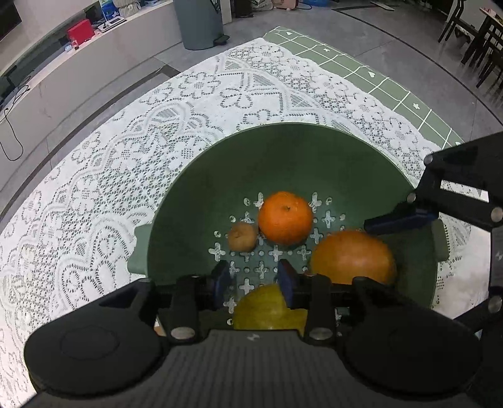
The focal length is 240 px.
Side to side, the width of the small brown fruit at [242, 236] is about 27 mm.
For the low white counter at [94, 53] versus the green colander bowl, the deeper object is the low white counter.
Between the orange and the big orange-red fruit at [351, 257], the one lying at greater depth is the orange.
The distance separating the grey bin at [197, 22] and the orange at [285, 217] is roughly 1286 mm.
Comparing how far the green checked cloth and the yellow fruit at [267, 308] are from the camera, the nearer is the yellow fruit.
